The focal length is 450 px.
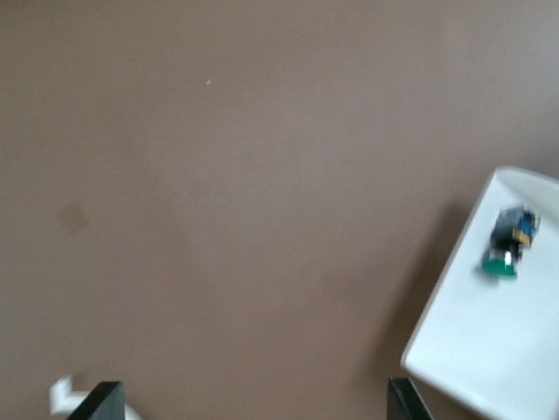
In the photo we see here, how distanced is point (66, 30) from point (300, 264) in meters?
0.372

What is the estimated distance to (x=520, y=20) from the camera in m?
0.657

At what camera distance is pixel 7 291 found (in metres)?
0.450

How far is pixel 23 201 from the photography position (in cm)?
46.5

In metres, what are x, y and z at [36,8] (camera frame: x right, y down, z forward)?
(-0.267, -0.221, 0.495)

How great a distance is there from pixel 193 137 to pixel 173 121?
29 millimetres

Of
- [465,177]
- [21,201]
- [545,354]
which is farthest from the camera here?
[465,177]

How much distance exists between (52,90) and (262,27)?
255 mm

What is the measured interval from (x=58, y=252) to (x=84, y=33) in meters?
0.245

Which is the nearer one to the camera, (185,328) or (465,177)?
(185,328)

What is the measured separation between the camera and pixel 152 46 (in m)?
0.521

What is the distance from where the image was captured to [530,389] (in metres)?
0.504

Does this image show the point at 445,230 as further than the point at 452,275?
Yes

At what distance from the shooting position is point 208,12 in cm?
54.3

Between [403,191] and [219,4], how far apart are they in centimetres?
32.6

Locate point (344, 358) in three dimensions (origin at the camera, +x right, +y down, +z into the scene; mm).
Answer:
(77, 177, 524)

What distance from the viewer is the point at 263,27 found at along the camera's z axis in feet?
1.831

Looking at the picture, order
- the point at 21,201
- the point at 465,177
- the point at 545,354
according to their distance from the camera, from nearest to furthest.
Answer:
1. the point at 21,201
2. the point at 545,354
3. the point at 465,177

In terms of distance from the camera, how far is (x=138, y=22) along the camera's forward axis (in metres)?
0.520

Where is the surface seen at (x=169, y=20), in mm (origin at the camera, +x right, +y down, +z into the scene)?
(-129, -223, 530)

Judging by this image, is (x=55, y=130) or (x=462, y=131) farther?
(x=462, y=131)

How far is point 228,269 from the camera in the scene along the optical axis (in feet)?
1.662

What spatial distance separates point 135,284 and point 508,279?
0.422 metres
